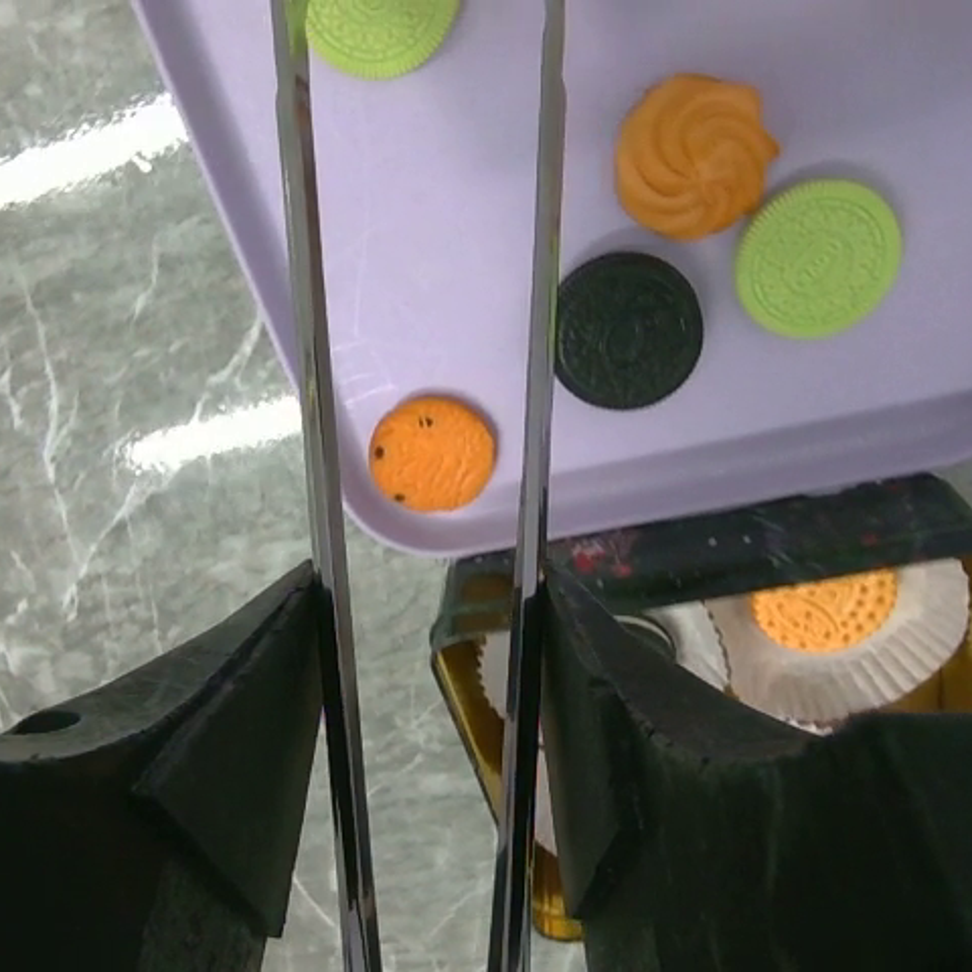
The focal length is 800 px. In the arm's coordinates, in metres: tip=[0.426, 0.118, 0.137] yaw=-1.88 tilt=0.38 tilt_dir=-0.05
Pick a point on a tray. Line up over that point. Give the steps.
Tray: at (950, 102)
Where the gripper would land: (483, 361)
Offset right in the picture ≈ 0.118 m
Offset up in the picture ≈ 0.074 m
Picture right, in the arm's axes = (cos(yaw), sin(yaw)) = (cos(-1.88), sin(-1.88)) = (-0.304, -0.953)
Picture up, in the arm's axes = (-sin(yaw), cos(yaw)) = (0.953, -0.304)
Move = offset right × picture right + offset up × picture up = 0.118 × (-0.304, -0.953) + 0.074 × (0.953, -0.304) = (0.035, -0.135) m
New position = tip + move = (0.426, 0.118) + (0.035, -0.135) = (0.461, -0.017) m
Length of the move = √(0.035² + (-0.135)²) = 0.139 m
Lined up before the move (within 0.02 m)? 0.139 ≥ 0.02, so no
